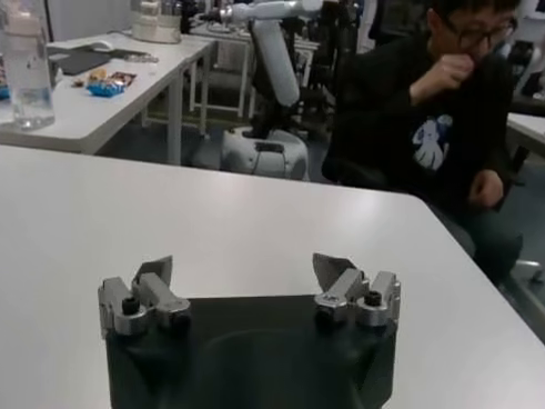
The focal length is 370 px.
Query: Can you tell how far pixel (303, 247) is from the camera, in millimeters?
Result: 449 mm or so.
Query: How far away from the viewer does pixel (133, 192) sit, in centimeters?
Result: Maybe 49.8 cm.
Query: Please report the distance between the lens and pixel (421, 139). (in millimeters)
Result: 1088 mm or so.
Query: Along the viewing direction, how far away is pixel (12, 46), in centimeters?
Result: That's 59.5 cm.
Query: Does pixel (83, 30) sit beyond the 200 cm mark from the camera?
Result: Yes.
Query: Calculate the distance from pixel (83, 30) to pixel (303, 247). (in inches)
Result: roughly 141.5 in
